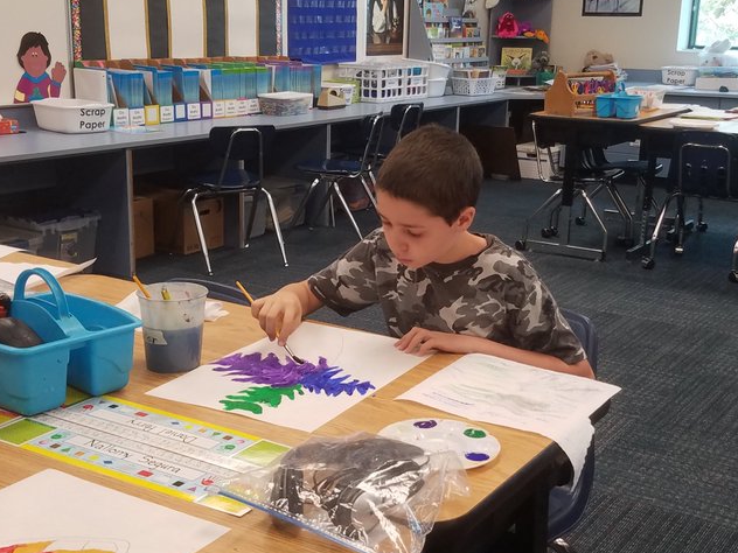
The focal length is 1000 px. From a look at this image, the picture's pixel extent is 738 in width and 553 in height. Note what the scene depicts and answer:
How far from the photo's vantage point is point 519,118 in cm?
798

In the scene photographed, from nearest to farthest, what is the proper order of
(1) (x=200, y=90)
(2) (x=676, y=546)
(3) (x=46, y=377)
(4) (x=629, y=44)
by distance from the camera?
(3) (x=46, y=377)
(2) (x=676, y=546)
(1) (x=200, y=90)
(4) (x=629, y=44)

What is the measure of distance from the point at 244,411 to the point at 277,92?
184 inches

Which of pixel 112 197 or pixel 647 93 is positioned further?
pixel 647 93

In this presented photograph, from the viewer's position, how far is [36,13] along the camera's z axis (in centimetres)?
478

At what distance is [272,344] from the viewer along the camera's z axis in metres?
1.67

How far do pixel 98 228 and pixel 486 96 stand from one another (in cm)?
351

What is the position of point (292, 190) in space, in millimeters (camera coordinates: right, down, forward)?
(-459, -516, 6032)

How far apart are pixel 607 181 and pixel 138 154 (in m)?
2.63

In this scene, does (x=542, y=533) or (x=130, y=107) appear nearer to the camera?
(x=542, y=533)

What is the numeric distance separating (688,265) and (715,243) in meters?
0.66

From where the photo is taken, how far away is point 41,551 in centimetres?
102

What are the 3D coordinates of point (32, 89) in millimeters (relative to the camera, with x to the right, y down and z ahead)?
(-1615, -899, 4814)

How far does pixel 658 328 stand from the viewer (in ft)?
14.1

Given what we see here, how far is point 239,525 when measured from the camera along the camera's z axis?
1076 mm

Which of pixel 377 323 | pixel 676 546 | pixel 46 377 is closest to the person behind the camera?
pixel 46 377

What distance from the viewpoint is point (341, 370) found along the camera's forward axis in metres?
1.56

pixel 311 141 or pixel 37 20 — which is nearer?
pixel 37 20

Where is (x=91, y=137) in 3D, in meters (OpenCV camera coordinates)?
(-1.27, -0.64, 4.61)

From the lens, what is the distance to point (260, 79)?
5.81 m

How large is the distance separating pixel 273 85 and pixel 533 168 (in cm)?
261

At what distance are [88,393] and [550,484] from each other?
662 millimetres

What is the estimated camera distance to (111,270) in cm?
490
